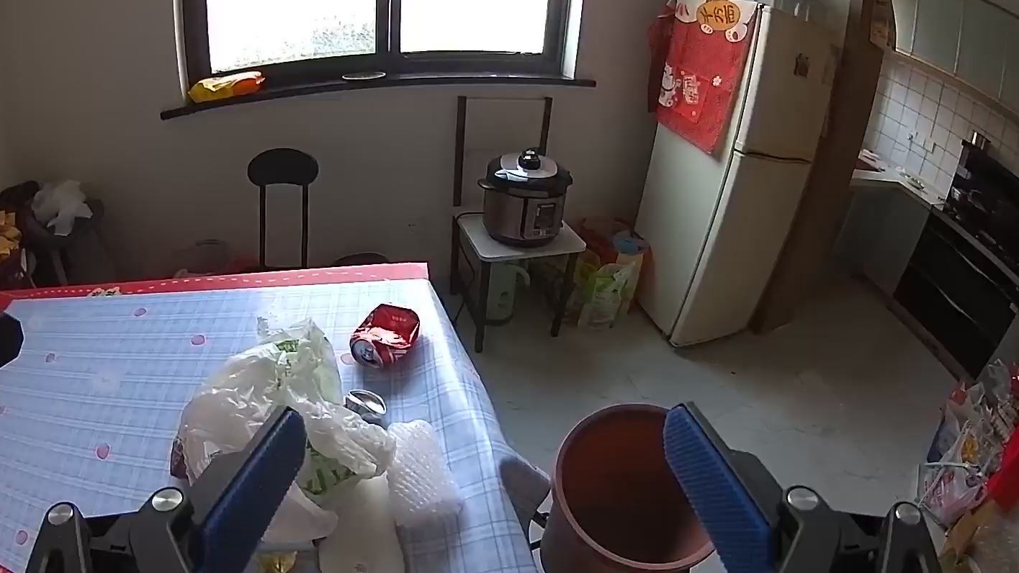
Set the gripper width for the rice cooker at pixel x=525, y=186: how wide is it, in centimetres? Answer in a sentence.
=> The breadth of the rice cooker at pixel x=525, y=186 is about 26.3 centimetres.
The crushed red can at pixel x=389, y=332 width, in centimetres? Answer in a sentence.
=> The crushed red can at pixel x=389, y=332 has a width of 10.6 centimetres.
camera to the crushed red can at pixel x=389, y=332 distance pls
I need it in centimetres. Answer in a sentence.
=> The estimated depth of the crushed red can at pixel x=389, y=332 from the camera is 62.3 centimetres.
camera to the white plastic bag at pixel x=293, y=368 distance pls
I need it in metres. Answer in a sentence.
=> The white plastic bag at pixel x=293, y=368 appears at a camera distance of 0.356 metres.
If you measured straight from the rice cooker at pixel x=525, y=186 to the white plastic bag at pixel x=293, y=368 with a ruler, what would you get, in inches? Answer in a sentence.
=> The distance separating the rice cooker at pixel x=525, y=186 and the white plastic bag at pixel x=293, y=368 is roughly 42.5 inches.
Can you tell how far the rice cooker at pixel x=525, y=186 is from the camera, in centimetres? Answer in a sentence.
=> The rice cooker at pixel x=525, y=186 lies at roughly 132.8 centimetres from the camera.
